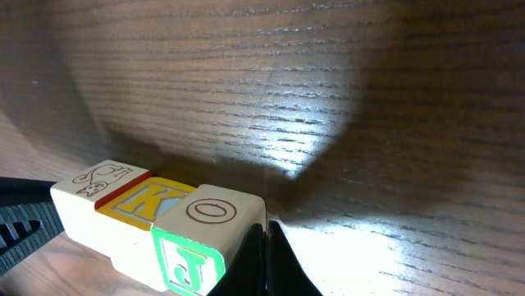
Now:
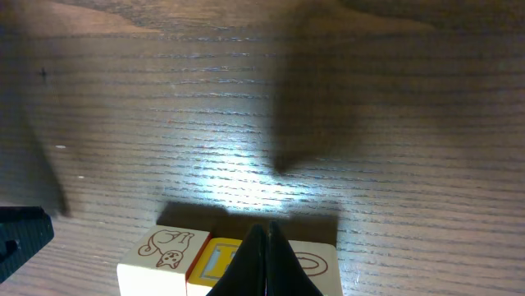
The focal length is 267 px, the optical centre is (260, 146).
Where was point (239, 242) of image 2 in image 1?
[176, 184]
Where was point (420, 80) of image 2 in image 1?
out of view
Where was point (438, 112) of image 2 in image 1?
[377, 16]
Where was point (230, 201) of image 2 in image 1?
[163, 140]
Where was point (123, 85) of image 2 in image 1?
[61, 16]
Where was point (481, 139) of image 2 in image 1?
[445, 57]
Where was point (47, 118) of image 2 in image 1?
[22, 55]
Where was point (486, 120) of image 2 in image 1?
[455, 24]
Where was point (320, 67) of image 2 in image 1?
out of view
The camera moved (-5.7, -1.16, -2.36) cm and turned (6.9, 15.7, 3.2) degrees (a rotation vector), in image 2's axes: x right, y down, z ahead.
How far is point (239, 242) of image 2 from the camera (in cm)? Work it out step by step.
In image 1: (176, 184)
Lens distortion: small
Corrected for the turn = (176, 184) rotated by (-6.9, -15.7, -3.2) degrees = (85, 233)
Shift in x = 85 - 239 = -154 px
Pixels from centre = 85 - 260 = -175 px
Depth = (focal length * move right - pixels from centre * move ahead) / shift = (267 * (-5.7) - (-175) * (-2.36)) / (-154) = (-1521.9 - 413) / (-154) = -1934.9 / (-154) = 12.6 cm
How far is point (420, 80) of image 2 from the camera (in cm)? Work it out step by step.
In image 1: out of view, so can't triangulate
Depth by eye ≈ 9.4 cm
